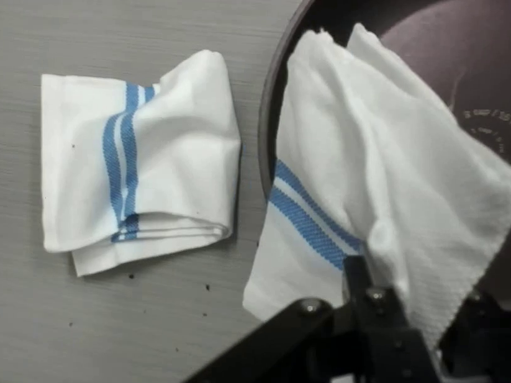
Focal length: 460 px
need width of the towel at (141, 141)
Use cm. 16.1 cm
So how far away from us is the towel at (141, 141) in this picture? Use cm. 35.4 cm
